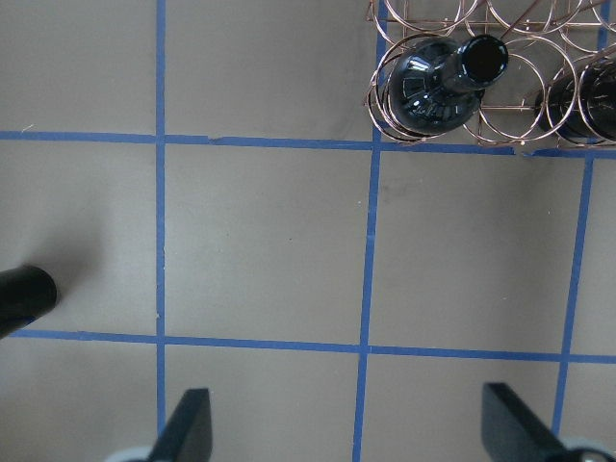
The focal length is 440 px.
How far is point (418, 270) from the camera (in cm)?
51.9
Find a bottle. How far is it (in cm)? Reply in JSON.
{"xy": [439, 79], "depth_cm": 29.2}
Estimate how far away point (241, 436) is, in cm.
55.4
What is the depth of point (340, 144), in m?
0.501
